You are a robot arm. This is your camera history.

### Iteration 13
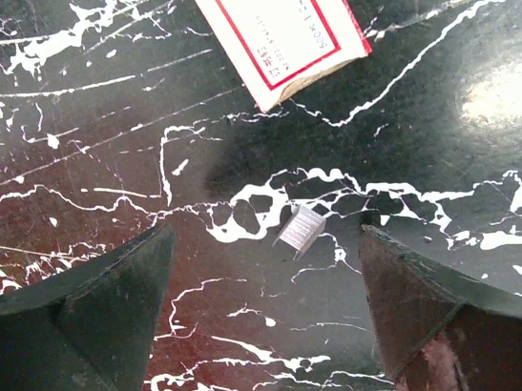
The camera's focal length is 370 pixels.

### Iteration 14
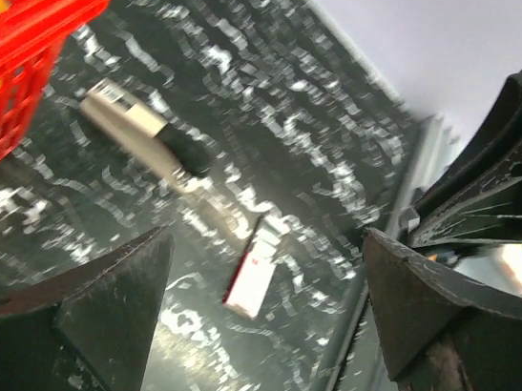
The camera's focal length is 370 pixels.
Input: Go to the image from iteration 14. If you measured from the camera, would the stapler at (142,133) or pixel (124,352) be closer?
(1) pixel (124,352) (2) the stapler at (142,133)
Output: 1
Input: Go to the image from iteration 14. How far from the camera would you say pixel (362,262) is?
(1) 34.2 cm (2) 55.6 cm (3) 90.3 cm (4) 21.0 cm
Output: 2
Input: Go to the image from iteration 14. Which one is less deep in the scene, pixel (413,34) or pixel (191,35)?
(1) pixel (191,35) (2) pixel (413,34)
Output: 1
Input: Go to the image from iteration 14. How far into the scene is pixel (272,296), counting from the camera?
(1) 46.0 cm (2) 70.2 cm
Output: 1
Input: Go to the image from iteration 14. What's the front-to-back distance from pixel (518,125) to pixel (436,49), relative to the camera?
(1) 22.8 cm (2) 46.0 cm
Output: 2
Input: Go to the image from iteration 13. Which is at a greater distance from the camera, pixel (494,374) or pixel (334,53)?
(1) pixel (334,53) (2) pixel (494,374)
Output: 1
